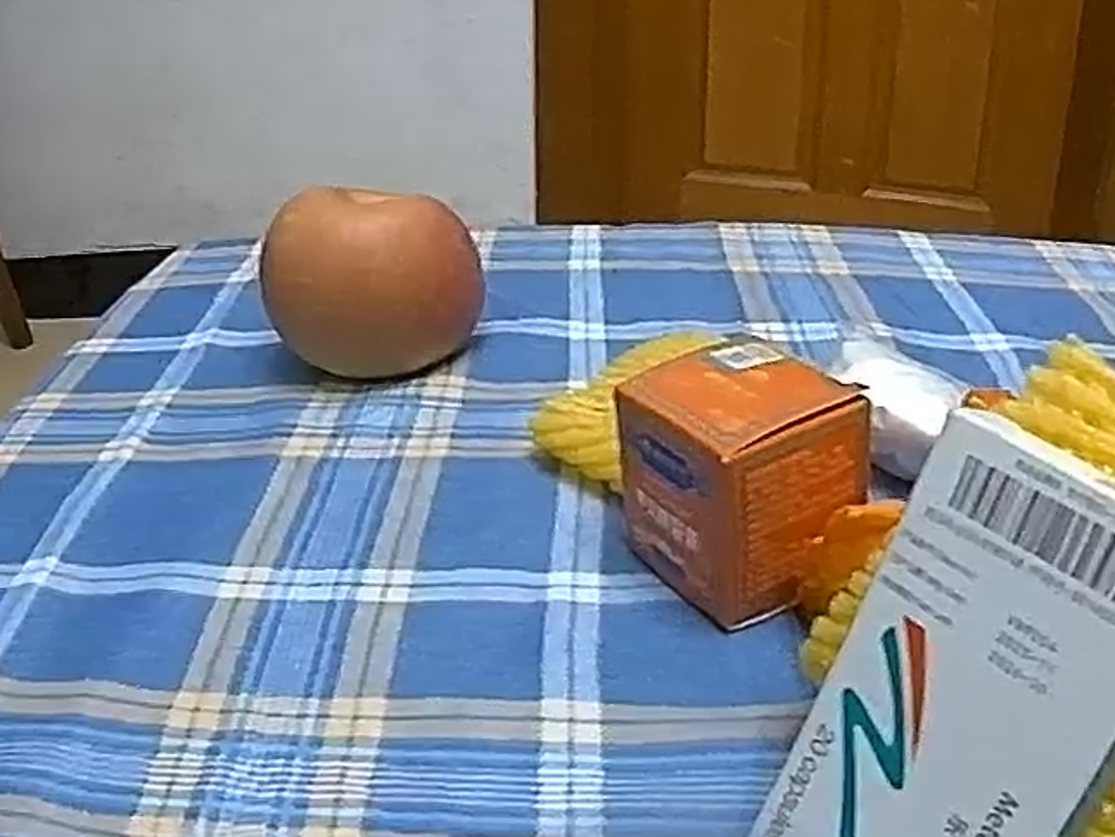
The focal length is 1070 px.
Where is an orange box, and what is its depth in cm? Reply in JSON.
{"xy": [744, 498], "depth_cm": 22.9}
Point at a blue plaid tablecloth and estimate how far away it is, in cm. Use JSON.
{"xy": [294, 737], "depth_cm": 22.2}
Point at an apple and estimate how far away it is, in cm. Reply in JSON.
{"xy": [374, 279], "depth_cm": 32.1}
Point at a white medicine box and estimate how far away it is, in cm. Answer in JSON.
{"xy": [987, 756], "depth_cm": 15.6}
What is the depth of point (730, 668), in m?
0.24
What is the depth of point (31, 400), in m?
0.35
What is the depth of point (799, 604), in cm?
25.6
